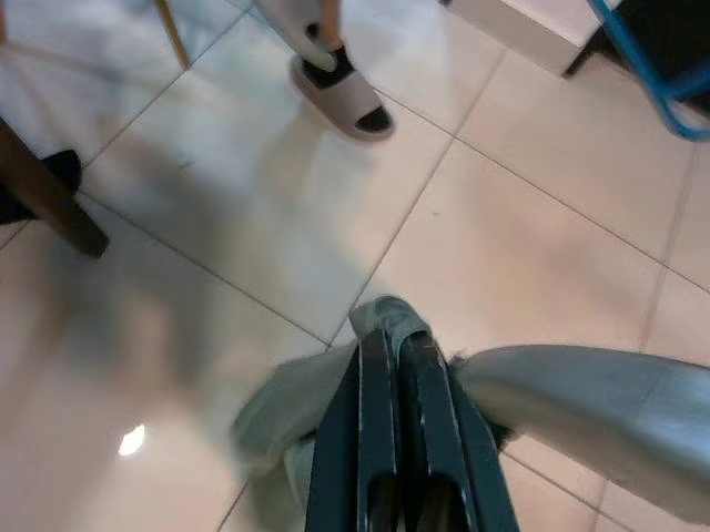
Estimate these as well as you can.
How far from the camera would you say the surface at x=225, y=152 is?
Answer:
92.9 centimetres
What's the camera's distance to the surface at x=392, y=95?
Answer:
108.5 centimetres
the depth at the surface at x=256, y=42?
Answer:
105.7 centimetres
The surface at x=429, y=153 — depth?
Answer:
102.1 centimetres
